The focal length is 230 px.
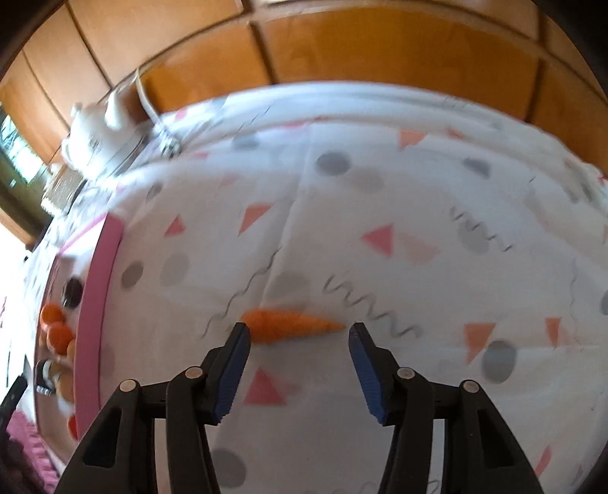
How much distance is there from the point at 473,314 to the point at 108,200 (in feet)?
1.563

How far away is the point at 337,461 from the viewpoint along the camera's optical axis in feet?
0.314

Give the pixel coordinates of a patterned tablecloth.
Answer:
(379, 182)

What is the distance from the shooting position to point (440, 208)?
15.6 centimetres

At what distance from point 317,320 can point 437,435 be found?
0.345 ft

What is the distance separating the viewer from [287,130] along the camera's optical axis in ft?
0.649

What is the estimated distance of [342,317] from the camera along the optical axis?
0.448 feet

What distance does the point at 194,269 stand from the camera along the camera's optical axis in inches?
6.84

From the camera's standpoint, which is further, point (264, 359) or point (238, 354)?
point (264, 359)

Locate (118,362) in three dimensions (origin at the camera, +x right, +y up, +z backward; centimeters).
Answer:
(-15.7, -8.4, -14.5)

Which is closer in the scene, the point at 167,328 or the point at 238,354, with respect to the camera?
the point at 238,354

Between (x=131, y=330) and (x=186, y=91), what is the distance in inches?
15.49

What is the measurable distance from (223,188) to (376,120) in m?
0.181

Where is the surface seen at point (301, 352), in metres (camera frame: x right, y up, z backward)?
(0.002, -0.051, -0.131)

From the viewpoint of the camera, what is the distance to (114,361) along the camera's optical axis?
0.146 meters

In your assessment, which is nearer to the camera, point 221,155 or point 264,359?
point 264,359

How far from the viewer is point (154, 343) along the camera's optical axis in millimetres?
149

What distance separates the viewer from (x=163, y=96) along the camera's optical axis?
305mm
